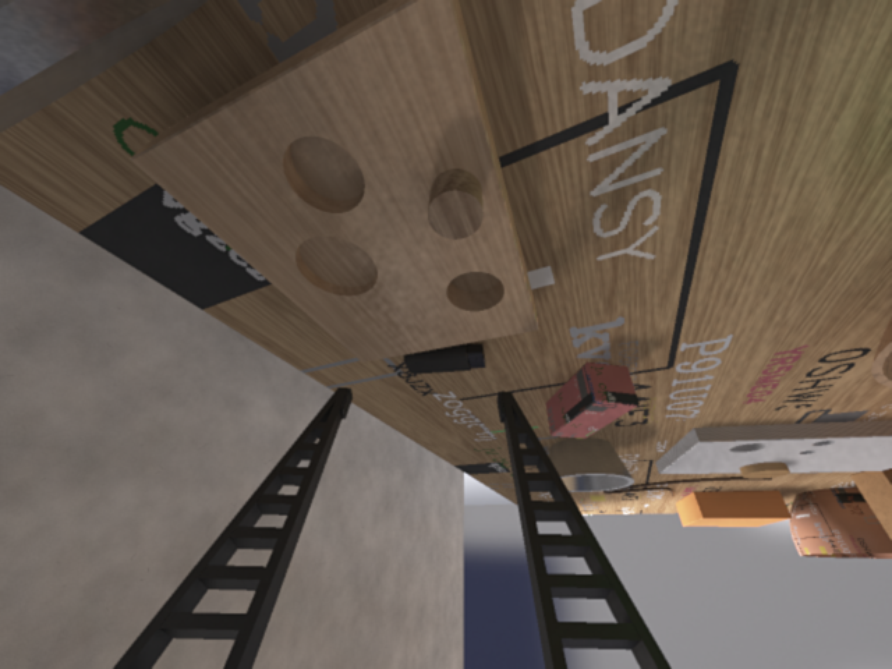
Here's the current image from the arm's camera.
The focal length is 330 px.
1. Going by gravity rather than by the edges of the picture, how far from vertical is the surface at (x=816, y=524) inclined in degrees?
16
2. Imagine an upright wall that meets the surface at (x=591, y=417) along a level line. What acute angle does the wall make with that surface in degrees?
90
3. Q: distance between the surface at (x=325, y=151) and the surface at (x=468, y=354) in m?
0.116
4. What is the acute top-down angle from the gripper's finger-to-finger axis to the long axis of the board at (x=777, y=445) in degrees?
13
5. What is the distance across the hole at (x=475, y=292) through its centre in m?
0.022
